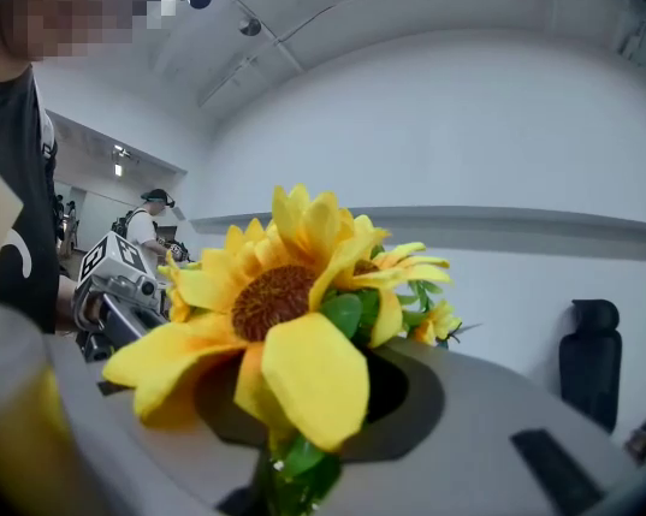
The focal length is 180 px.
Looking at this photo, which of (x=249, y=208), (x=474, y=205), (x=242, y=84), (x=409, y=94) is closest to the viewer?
(x=474, y=205)

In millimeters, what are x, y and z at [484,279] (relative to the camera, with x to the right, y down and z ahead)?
(708, 112, 644)

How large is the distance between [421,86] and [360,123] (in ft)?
1.482

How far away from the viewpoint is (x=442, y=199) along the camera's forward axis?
64.3 cm

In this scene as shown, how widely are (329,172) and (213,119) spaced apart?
2.441m

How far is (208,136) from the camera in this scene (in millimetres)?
1996

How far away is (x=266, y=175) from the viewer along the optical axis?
1.258 m

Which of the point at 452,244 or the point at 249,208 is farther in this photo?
the point at 249,208

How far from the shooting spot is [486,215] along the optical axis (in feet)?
2.022

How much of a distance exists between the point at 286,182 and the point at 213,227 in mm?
1273

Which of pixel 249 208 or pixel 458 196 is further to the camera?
pixel 249 208

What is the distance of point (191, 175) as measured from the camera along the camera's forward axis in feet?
6.460

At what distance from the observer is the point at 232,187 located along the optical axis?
4.921 feet

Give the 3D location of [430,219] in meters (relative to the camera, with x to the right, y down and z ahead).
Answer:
(0.520, -0.179, 0.787)

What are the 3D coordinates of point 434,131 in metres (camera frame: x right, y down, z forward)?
(0.548, -0.605, 0.671)

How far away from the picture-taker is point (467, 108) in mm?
580

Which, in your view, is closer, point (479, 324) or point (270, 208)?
point (479, 324)

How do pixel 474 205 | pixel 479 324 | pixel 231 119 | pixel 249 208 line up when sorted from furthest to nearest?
pixel 231 119
pixel 249 208
pixel 479 324
pixel 474 205

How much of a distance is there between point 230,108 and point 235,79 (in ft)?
1.764

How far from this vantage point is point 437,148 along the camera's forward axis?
66.4cm

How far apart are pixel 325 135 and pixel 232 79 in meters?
1.634

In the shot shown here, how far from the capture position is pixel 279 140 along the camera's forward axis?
1.247m

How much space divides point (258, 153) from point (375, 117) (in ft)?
3.386
